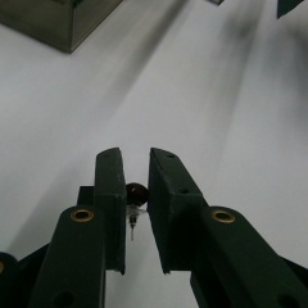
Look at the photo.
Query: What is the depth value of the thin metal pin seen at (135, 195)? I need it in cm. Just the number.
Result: 9.4
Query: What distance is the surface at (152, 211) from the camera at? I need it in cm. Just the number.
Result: 9.5
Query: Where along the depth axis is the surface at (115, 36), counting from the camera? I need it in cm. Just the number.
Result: 21.1
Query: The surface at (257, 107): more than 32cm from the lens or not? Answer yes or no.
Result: No.
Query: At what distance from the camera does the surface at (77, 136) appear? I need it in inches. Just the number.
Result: 6.0
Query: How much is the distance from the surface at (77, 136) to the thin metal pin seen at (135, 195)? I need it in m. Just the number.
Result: 0.074
